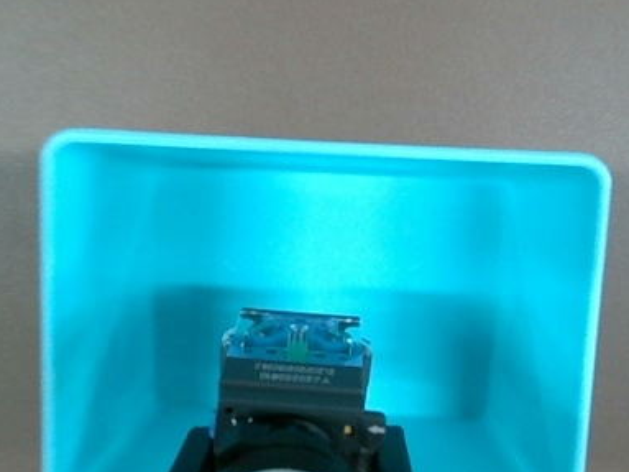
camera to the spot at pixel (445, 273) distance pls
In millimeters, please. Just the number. 238
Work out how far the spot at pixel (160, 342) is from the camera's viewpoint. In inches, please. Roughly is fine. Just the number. 10
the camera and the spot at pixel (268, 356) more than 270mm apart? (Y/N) N.
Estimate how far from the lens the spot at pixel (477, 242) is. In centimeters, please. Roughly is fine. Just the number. 24
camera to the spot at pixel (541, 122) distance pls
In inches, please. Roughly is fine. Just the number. 9
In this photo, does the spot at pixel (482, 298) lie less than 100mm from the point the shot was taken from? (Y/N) N.
